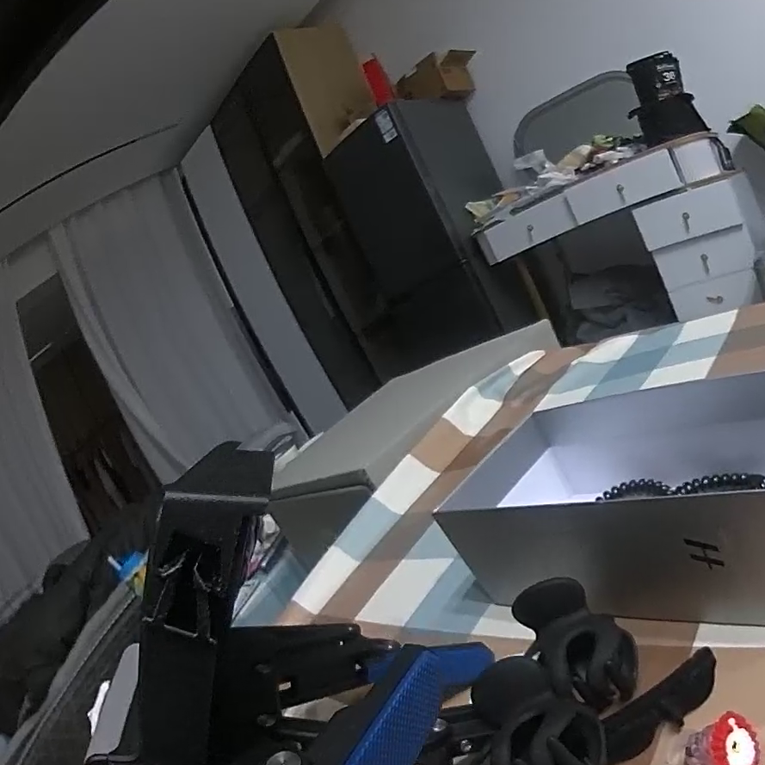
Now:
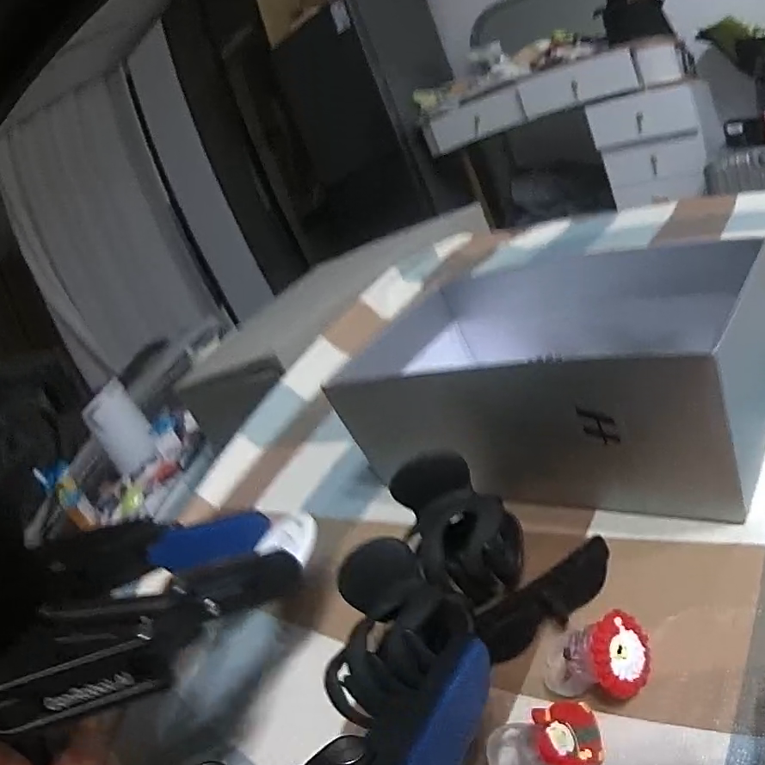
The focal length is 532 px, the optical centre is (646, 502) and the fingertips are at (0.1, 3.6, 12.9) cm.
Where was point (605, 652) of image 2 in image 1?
[722, 748]
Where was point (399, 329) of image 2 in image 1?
[497, 456]
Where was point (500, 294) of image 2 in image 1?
[591, 422]
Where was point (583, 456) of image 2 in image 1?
[688, 577]
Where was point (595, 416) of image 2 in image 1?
[700, 545]
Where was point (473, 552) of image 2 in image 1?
[596, 667]
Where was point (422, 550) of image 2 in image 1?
[545, 665]
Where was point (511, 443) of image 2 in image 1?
[619, 567]
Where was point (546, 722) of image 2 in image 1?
out of view
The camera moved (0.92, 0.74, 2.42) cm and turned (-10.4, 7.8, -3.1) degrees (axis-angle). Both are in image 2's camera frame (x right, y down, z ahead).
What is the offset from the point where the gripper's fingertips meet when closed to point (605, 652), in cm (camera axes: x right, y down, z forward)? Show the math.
In image 1: (722, 748)
Lens distortion: too large to triangulate
Depth by eye ≈ 13.2 cm
Right of the camera ≈ -1.0 cm
Down from the camera ≈ 3.9 cm
Offset = (right, down, depth) - fingertips = (-1.0, 3.9, 13.2) - (0.1, 3.6, 12.9) = (-1.1, 0.3, 0.3) cm
Between the fingers? yes
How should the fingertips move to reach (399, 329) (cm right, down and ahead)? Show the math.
In image 1: (497, 456)
Lens distortion: too large to triangulate
Depth by eye ≈ 24.0 cm
Right of the camera ≈ -12.6 cm
Down from the camera ≈ -8.8 cm
Offset = (right, down, depth) - fingertips = (-12.6, -8.8, 24.0) - (0.1, 3.6, 12.9) = (-12.7, -12.4, 11.1) cm
Between the fingers? no
